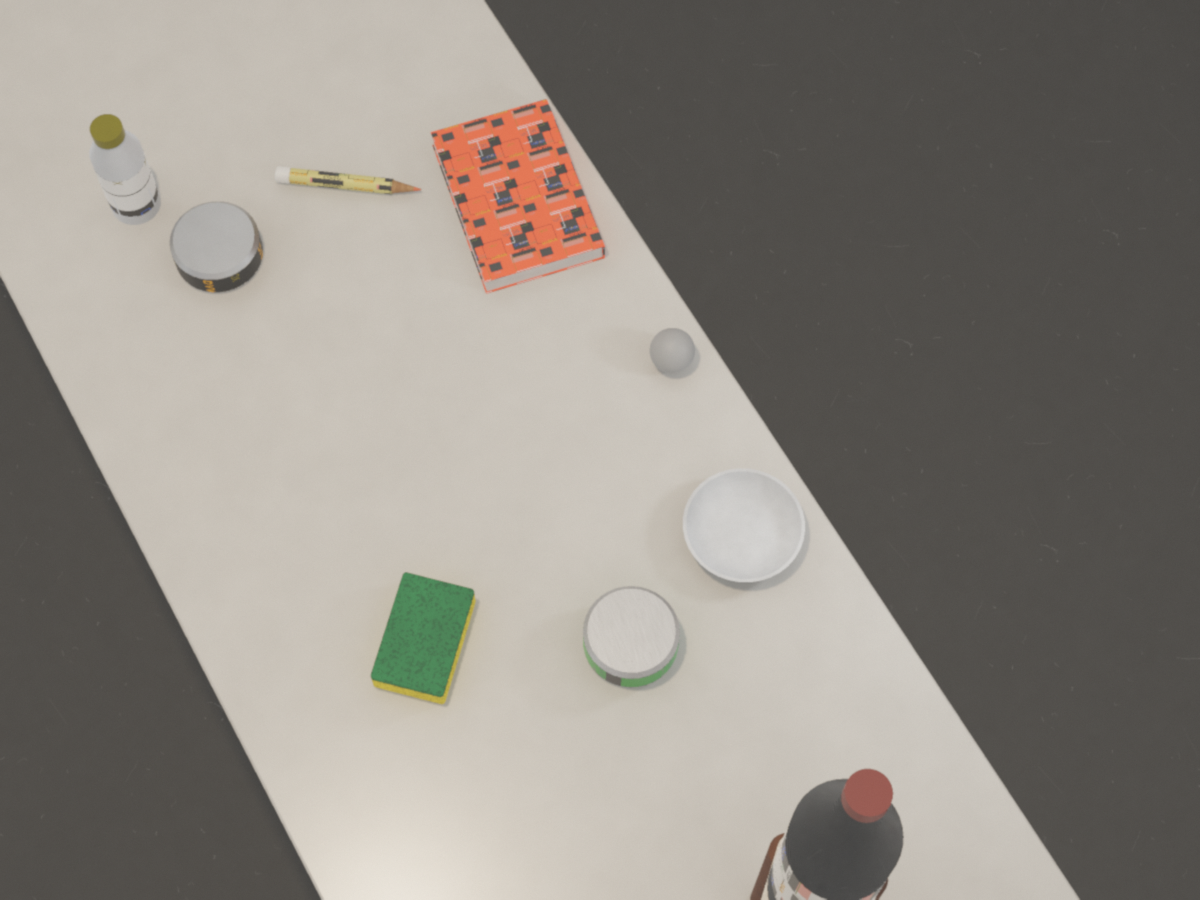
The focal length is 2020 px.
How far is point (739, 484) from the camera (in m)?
1.847
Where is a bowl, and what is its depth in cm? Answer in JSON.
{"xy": [743, 525], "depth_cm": 184.0}
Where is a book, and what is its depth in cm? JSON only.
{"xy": [517, 196], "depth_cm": 195.3}
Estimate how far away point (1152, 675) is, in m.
2.476
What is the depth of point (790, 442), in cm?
259.7
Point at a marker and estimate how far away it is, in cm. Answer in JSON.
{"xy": [341, 181], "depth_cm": 197.0}
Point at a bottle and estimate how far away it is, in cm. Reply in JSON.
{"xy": [123, 171], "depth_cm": 187.9}
